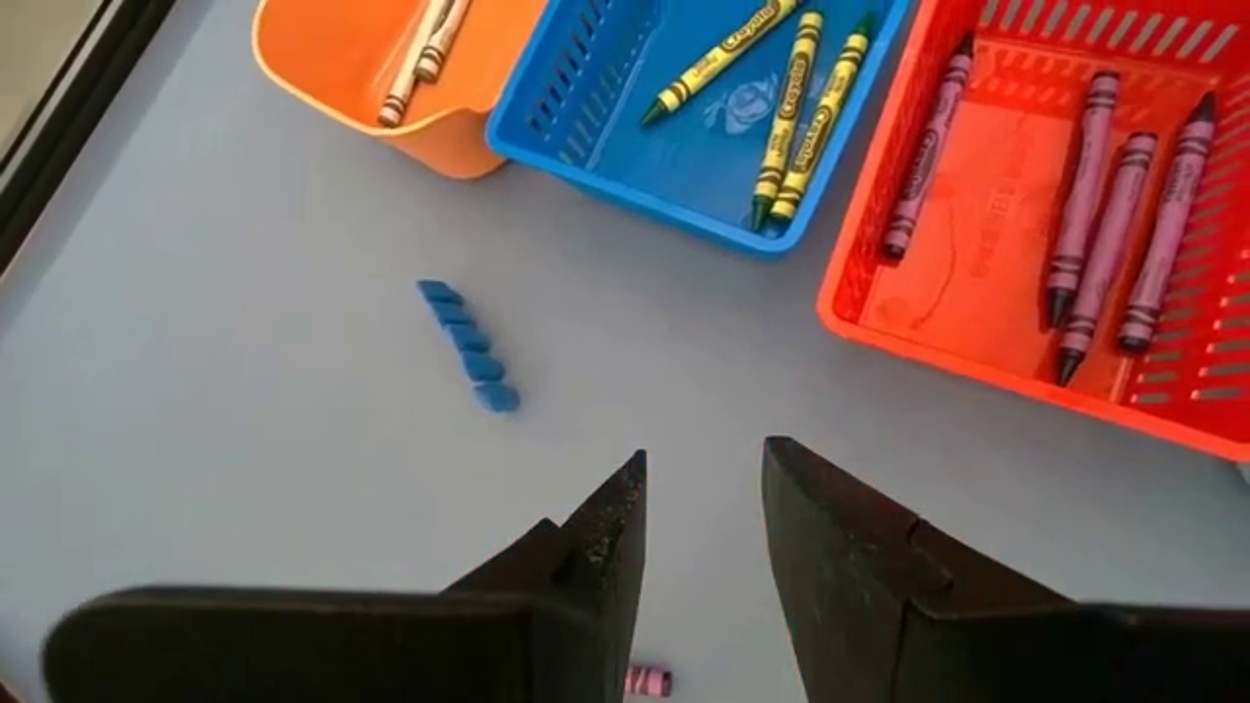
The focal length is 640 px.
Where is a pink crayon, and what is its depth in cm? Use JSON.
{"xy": [1104, 86], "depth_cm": 21.5}
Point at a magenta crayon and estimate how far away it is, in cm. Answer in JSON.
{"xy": [1200, 127], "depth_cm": 20.5}
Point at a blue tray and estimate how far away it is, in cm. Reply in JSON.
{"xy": [674, 168], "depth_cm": 25.5}
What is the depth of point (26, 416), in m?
0.32
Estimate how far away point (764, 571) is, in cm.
22.4
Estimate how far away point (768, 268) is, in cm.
24.2
